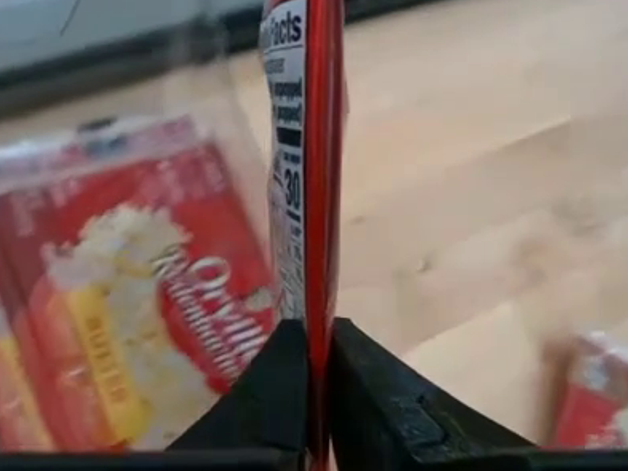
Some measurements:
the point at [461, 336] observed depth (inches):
12.8
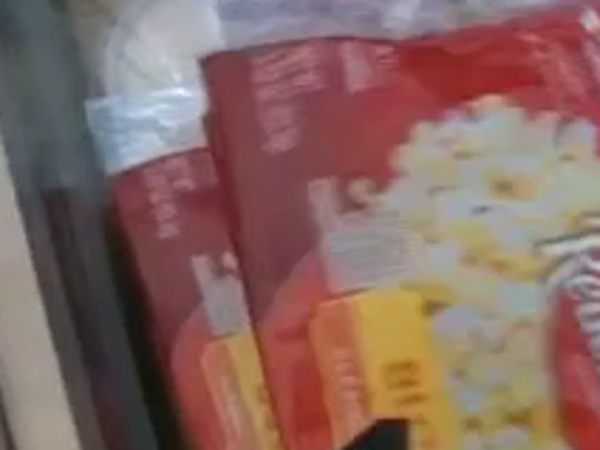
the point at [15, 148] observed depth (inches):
10.3
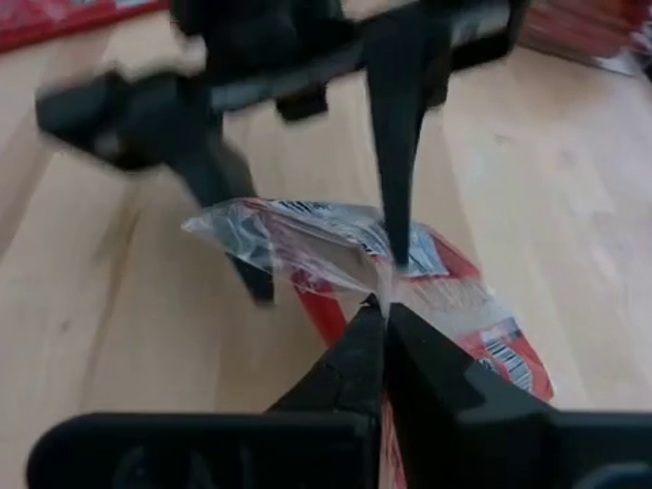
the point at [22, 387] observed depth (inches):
6.3
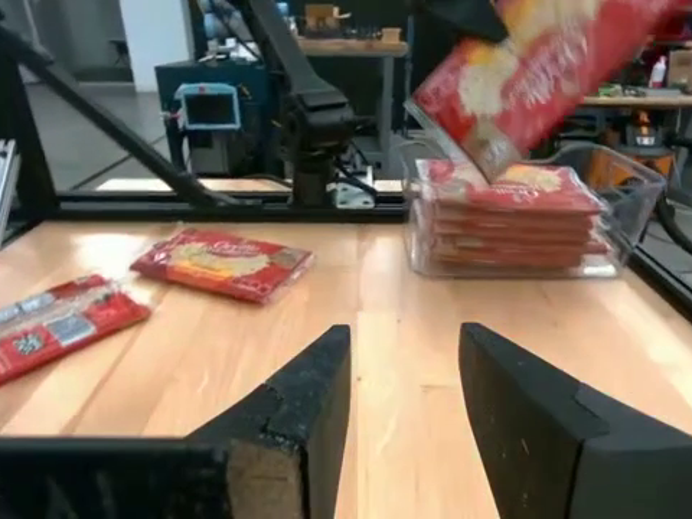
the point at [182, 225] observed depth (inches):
23.9
